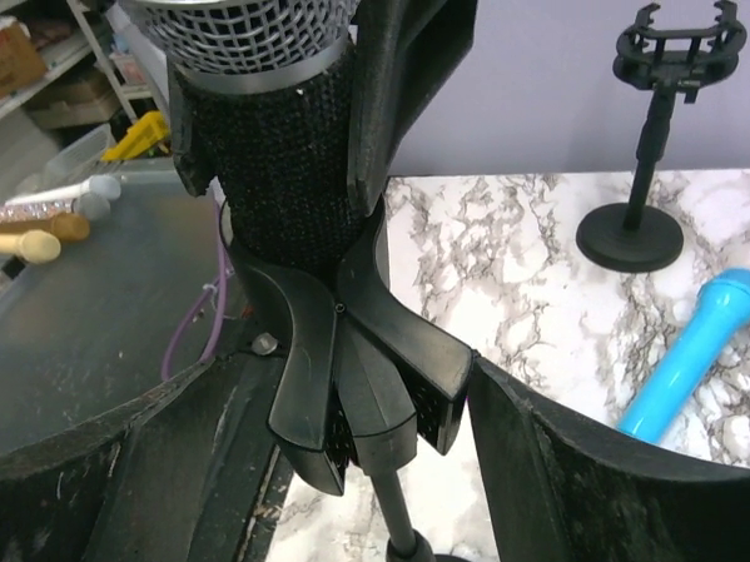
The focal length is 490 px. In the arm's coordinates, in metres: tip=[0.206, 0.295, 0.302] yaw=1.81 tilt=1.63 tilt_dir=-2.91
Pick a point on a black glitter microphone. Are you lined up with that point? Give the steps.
Black glitter microphone: pixel (262, 71)
Spot straight below the gripper: (343, 368)
Gap right in the image ≈ 0.000 m
Gap up in the image ≈ 0.011 m
Image right, in the arm's axes = (cos(yaw), sin(yaw)) = (cos(1.81), sin(1.81)) = (-0.237, 0.972)
Image up, in the arm's axes = (-sin(yaw), cos(yaw)) = (-0.972, -0.237)
Move = gap right · image right + gap up · image up = 0.000 · (-0.237, 0.972) + 0.011 · (-0.972, -0.237) = (-0.011, -0.003) m
New position = tip + move = (0.206, 0.295) + (-0.011, -0.003) = (0.195, 0.292) m
Length of the move = √((-0.011)² + (-0.003)²) = 0.011 m
Lined up (within 0.02 m)? 0.011 < 0.02, so yes
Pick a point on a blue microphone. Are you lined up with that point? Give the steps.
Blue microphone: pixel (729, 301)
Spot straight below the gripper: (343, 368)
Gap right in the image ≈ 0.300 m
Gap up in the image ≈ 0.211 m
Image right, in the arm's axes = (cos(yaw), sin(yaw)) = (cos(1.81), sin(1.81)) = (-0.237, 0.972)
Image up, in the arm's axes = (-sin(yaw), cos(yaw)) = (-0.972, -0.237)
Move = gap right · image right + gap up · image up = 0.300 · (-0.237, 0.972) + 0.211 · (-0.972, -0.237) = (-0.276, 0.242) m
New position = tip + move = (0.206, 0.295) + (-0.276, 0.242) = (-0.070, 0.537) m
Length of the move = √((-0.276)² + 0.242²) = 0.367 m
Lined up (within 0.02 m)? 0.367 ≥ 0.02, so no
